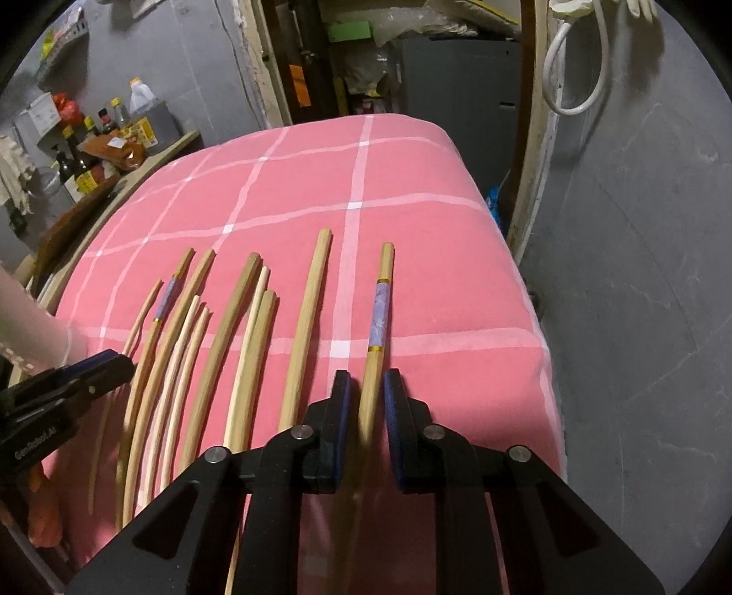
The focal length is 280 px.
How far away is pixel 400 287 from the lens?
148 millimetres

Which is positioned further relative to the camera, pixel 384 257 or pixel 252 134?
pixel 252 134

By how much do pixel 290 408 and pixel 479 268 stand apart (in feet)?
0.402

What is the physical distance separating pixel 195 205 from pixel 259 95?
0.532 meters

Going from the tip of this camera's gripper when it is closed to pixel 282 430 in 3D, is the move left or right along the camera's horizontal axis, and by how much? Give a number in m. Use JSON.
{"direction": "left", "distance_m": 0.036}

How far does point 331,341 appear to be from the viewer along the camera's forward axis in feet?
0.452

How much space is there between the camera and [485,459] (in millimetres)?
66

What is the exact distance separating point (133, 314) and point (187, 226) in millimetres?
95

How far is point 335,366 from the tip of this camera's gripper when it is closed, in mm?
16

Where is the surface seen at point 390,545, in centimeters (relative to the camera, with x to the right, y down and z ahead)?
(1.0, 9.2, 7.8)

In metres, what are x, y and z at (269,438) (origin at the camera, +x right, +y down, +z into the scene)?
(-0.042, 0.060, 0.111)

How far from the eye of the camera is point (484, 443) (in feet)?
0.321

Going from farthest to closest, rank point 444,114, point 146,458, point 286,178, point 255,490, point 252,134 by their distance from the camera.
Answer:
point 444,114, point 252,134, point 286,178, point 146,458, point 255,490

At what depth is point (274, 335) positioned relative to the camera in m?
0.144

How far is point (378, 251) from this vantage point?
16.4cm

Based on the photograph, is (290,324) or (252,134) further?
(252,134)

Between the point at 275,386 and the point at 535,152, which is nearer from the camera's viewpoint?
the point at 275,386

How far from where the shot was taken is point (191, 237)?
20.6 cm

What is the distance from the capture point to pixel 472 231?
16.4 cm

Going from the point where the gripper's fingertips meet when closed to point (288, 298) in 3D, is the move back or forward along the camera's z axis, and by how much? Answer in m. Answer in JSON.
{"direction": "forward", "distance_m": 0.026}

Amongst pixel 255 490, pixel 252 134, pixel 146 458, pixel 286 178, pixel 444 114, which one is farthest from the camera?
pixel 444 114

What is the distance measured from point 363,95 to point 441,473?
1931mm

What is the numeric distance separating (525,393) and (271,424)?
11.5 cm

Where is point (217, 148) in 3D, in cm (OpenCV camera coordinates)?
(-20.7, -22.1, 31.3)

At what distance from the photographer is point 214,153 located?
0.302 m

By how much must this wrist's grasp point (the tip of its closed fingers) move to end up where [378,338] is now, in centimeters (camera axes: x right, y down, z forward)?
(0.6, -2.2, -0.3)

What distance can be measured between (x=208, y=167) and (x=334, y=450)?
34.4 centimetres
